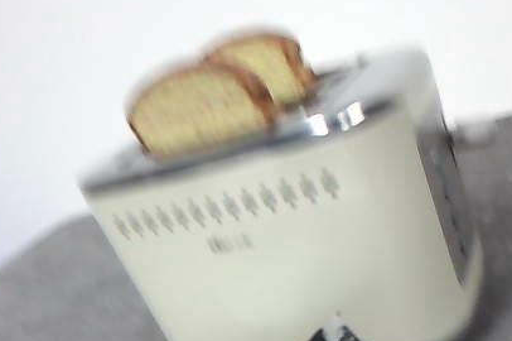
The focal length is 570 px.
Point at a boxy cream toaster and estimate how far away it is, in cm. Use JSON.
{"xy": [319, 216], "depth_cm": 33.2}
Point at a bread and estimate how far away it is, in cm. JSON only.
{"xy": [207, 102], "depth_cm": 34.3}
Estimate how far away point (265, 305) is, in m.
0.381
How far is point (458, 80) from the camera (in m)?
0.752
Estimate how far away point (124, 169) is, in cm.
38.3
